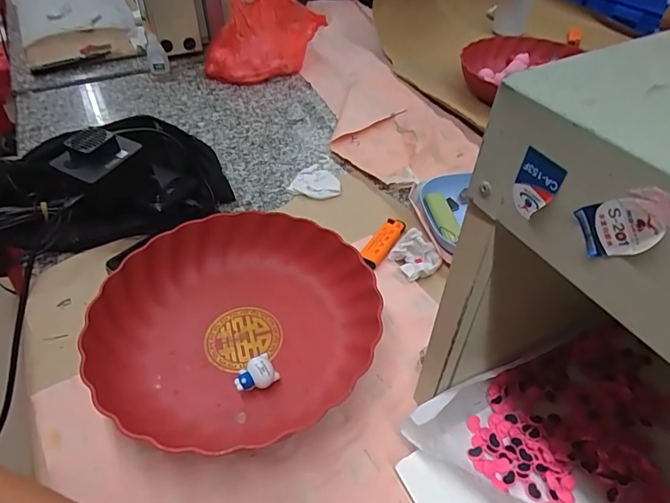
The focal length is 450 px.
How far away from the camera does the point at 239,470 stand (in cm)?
33.2

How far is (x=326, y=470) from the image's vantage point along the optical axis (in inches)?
13.16

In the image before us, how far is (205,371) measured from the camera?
39.4 cm

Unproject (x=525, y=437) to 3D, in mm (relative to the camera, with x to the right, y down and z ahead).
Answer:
(140, 138, 329)

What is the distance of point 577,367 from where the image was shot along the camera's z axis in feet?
1.245

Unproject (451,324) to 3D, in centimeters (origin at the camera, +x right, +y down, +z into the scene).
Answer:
(7.3, 4.6, 28.0)

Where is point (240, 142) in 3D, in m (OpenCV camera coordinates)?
(-0.146, -0.167, 0.685)

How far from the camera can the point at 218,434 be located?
353 mm

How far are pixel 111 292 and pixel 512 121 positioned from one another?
365 mm

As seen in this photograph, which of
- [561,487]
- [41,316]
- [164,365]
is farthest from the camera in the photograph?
[41,316]

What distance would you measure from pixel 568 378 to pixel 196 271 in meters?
0.364

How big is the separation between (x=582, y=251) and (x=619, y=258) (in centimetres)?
1.6

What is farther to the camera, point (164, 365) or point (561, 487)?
point (164, 365)

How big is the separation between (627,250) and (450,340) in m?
0.146

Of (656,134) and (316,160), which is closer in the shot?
(656,134)

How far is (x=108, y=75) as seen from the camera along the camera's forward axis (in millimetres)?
1087

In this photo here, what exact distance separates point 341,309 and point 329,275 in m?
0.039

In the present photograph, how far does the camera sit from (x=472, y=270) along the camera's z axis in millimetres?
241

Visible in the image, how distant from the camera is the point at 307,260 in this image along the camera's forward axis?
0.470 m

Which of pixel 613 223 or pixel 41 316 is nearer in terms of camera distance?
pixel 613 223

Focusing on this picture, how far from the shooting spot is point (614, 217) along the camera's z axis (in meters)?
0.159

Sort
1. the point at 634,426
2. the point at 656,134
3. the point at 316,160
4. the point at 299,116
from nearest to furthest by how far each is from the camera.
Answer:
the point at 656,134, the point at 634,426, the point at 316,160, the point at 299,116
